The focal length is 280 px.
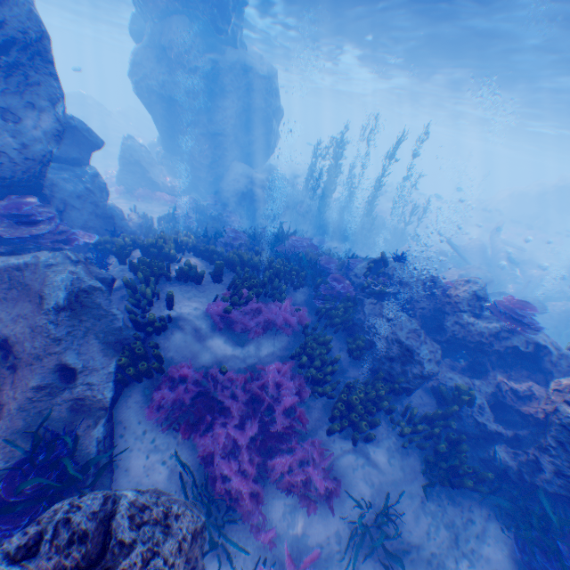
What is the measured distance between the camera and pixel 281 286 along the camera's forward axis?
8.95 m

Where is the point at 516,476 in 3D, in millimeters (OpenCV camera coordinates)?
(4926, 4091, 6074)

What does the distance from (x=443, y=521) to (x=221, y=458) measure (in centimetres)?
474

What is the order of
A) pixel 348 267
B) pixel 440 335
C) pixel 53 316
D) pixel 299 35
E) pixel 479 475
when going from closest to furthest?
pixel 53 316
pixel 479 475
pixel 440 335
pixel 348 267
pixel 299 35

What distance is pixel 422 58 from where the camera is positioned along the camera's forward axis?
66.1ft

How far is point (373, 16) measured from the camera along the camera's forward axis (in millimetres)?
15891

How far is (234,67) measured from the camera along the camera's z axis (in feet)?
59.6

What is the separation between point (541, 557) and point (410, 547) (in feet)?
7.47

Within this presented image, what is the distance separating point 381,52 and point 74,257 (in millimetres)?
25120

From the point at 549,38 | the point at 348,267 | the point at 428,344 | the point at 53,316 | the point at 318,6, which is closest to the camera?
the point at 53,316

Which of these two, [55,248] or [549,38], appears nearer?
[55,248]

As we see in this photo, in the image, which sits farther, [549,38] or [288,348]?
[549,38]

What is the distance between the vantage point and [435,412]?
680 centimetres

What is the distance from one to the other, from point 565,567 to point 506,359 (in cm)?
447

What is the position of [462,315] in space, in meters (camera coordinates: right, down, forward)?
(5.29, 0.91, 8.48)

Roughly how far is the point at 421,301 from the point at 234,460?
23.7 ft

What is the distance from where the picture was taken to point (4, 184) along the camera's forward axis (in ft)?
24.2

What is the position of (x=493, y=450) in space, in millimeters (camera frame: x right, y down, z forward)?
(4778, 3779, 6520)

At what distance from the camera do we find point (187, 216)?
663 inches

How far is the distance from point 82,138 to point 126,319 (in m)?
8.67

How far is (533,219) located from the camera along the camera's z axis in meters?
33.9

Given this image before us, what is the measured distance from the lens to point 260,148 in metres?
22.8

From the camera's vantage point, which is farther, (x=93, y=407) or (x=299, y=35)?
(x=299, y=35)
